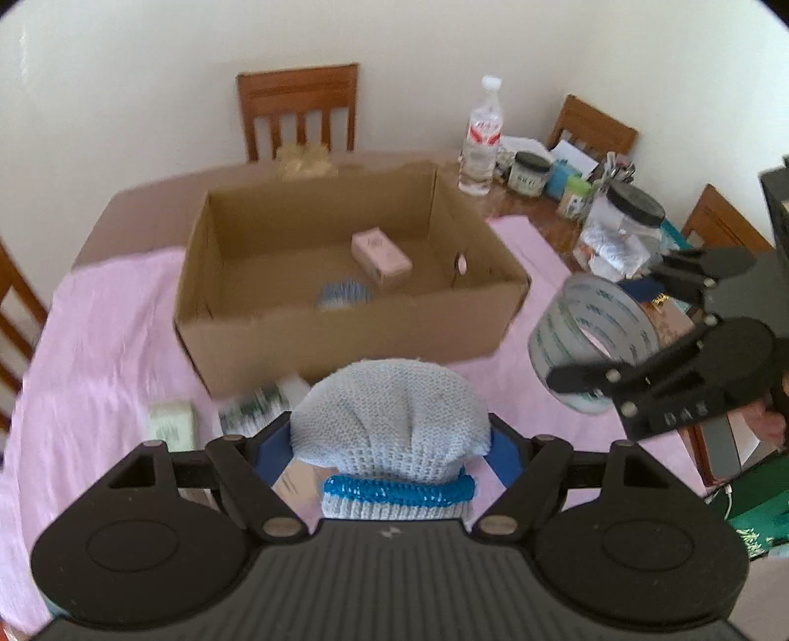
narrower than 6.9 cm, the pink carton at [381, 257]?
Yes.

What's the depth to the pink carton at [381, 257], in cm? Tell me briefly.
Relative to the camera, the pink carton at [381, 257] sits at a depth of 42.0 cm.

